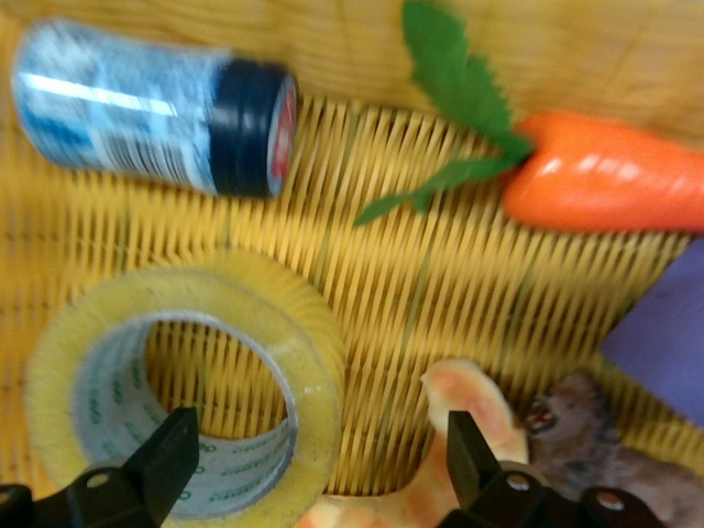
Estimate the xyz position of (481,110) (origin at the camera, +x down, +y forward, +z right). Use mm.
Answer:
(-54, 148, 44)

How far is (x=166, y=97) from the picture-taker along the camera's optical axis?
12.9cm

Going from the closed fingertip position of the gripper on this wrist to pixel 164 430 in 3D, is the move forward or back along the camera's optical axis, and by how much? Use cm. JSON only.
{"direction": "back", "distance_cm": 3.3}

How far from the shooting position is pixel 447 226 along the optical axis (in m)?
0.181

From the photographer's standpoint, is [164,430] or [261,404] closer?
[164,430]

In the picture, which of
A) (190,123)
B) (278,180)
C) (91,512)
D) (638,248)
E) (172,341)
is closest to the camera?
(91,512)

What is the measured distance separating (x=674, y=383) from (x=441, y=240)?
0.095 metres

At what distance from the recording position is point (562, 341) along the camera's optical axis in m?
0.187

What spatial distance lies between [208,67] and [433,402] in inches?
5.84

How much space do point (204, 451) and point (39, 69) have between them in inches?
6.39

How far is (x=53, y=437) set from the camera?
0.498 feet

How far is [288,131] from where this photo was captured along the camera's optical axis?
0.503ft

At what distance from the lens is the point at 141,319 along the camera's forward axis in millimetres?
142

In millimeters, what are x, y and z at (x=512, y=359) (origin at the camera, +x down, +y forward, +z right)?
(42, 190, 70)

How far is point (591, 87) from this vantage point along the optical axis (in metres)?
0.139

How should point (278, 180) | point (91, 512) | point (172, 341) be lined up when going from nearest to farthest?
1. point (91, 512)
2. point (278, 180)
3. point (172, 341)

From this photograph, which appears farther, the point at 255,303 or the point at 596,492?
the point at 255,303

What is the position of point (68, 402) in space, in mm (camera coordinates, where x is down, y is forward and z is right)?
(49, 150, -102)

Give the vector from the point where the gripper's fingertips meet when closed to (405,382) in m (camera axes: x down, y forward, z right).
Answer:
(-0.007, 0.030, 0.034)

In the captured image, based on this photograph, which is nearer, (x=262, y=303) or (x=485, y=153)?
(x=262, y=303)

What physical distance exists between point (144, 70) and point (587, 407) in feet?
0.647

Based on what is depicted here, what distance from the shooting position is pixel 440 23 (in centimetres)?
12.4

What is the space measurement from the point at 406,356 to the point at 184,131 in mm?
127

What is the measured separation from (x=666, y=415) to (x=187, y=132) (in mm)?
227

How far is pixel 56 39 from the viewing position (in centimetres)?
12.9

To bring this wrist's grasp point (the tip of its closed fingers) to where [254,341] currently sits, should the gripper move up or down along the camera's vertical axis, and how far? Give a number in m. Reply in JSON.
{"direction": "up", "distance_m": 0.034}

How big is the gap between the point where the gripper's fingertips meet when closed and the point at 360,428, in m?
0.040
